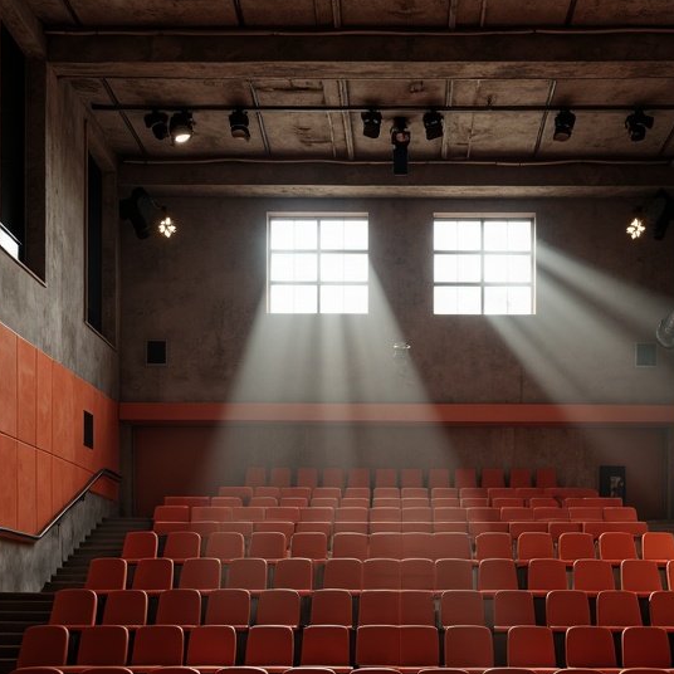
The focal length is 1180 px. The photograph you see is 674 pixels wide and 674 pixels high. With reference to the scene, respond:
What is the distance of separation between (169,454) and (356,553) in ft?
18.4

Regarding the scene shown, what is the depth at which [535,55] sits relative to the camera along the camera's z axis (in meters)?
11.6

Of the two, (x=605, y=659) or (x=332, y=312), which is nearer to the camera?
(x=605, y=659)

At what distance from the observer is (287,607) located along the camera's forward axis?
28.5 feet

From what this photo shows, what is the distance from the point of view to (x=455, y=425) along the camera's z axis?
1566 centimetres

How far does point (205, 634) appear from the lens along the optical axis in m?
7.86

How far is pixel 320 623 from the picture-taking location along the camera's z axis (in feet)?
28.3

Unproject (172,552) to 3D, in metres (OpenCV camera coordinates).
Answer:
(-1.53, 2.02, 11.07)

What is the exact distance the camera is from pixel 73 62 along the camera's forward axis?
12.0 metres

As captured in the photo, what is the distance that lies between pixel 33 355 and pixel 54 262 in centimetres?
126

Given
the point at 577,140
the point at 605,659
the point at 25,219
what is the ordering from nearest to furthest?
the point at 605,659
the point at 25,219
the point at 577,140

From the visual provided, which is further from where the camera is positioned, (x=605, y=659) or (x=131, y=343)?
(x=131, y=343)

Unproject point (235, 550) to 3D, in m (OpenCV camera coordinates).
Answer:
(-0.94, 1.98, 10.93)

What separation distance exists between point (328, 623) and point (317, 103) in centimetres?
701

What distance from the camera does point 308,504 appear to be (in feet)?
44.9

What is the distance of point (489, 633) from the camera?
7.67 metres

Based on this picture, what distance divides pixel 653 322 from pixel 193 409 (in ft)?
20.6

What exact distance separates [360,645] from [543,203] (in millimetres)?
9599

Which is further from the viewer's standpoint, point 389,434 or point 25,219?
point 389,434

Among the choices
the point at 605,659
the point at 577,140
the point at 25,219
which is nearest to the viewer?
the point at 605,659

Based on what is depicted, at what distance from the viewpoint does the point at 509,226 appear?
16.3m

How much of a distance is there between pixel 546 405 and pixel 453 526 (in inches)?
144

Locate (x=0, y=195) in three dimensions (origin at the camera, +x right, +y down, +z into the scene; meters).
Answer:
(-3.03, -1.27, 10.88)
